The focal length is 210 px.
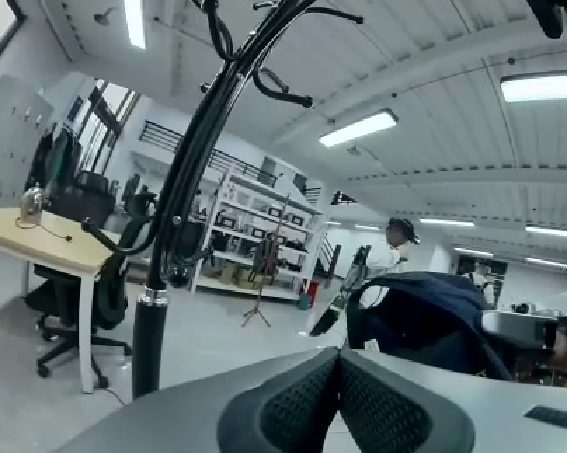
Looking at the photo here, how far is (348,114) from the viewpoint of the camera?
8.191 feet

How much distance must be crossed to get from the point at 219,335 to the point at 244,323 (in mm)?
476

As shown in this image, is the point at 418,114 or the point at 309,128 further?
the point at 309,128

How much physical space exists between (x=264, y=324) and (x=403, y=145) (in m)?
3.12

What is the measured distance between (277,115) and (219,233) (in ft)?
6.52

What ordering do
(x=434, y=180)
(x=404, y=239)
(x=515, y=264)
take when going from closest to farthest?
(x=404, y=239) < (x=434, y=180) < (x=515, y=264)

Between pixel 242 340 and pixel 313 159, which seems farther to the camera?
pixel 313 159

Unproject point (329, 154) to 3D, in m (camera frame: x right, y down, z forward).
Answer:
(0.794, -1.327, 3.756)

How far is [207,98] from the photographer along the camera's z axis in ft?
1.07

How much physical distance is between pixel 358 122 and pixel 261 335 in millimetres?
2598

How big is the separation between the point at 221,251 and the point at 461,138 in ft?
12.06

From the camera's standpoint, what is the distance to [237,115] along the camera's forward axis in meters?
3.47

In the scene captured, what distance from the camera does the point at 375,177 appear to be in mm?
3899

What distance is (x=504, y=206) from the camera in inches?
99.61

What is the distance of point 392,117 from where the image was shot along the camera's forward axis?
1.72 meters

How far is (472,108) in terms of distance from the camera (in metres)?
1.43

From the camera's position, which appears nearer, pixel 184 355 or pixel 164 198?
pixel 164 198

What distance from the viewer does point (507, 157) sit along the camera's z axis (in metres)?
1.64

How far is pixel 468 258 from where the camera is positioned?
388.8cm

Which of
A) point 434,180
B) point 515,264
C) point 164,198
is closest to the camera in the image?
point 164,198

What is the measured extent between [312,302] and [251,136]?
130.13 inches

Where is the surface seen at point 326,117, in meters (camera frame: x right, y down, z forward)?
(0.472, -1.349, 2.434)

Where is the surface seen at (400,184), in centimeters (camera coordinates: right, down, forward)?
(206.5, -80.7, 341.0)
